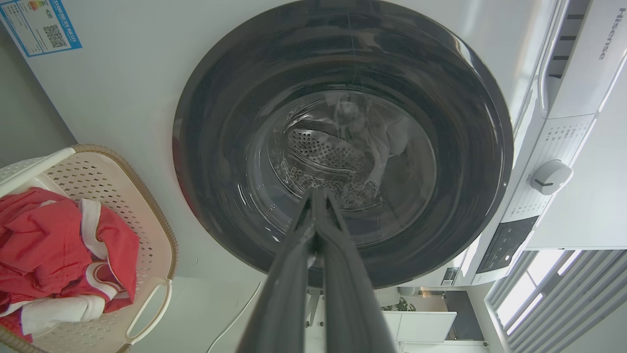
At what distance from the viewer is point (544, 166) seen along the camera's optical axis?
31.5 centimetres

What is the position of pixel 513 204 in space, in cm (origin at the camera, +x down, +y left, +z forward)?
(2.5, -29.5, 34.9)

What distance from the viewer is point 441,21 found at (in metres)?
0.237

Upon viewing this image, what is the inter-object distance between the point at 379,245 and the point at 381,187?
108 millimetres

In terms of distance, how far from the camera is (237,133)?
1.084 feet

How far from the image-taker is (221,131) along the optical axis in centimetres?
32.0

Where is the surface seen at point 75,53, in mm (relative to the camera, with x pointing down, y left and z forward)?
(-184, 329, 303)

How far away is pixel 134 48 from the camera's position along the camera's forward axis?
0.291m

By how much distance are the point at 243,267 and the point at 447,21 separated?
52.7 cm

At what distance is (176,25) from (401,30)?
10.02 inches

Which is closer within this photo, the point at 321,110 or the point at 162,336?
the point at 321,110

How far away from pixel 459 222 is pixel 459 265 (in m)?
0.132

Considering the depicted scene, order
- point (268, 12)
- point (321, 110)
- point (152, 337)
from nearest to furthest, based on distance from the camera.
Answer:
point (268, 12) → point (321, 110) → point (152, 337)

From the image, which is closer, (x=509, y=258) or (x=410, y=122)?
(x=410, y=122)

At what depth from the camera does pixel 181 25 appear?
0.271m

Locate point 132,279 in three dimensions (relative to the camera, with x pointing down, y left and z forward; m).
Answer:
(0.155, 0.308, 0.390)

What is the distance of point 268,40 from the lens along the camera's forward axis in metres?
0.252

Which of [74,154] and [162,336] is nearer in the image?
[74,154]

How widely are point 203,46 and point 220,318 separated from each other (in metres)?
0.962

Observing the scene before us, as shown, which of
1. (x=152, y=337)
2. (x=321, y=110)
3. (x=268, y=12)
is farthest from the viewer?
(x=152, y=337)

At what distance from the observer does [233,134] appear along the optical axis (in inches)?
12.96

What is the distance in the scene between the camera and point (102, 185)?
35.2cm

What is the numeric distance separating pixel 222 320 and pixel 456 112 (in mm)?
1046
